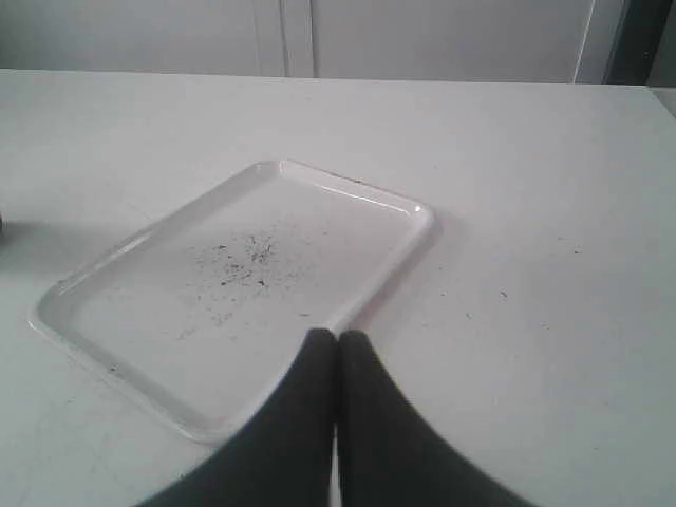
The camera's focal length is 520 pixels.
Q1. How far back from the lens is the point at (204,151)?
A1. Around 55.7 cm.

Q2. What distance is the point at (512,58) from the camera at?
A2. 108.3 cm or so.

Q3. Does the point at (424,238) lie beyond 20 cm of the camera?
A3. Yes.

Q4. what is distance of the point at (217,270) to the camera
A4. Somewhere near 39.1 cm.

